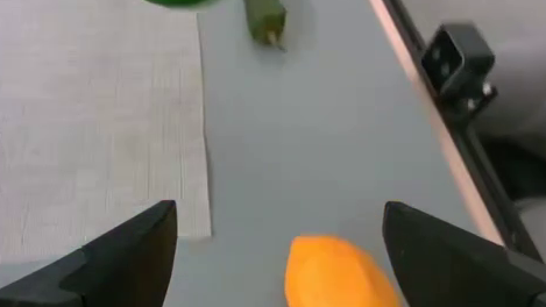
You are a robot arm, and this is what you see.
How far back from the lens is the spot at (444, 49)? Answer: roughly 302 mm
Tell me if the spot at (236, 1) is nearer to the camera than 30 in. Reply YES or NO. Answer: YES
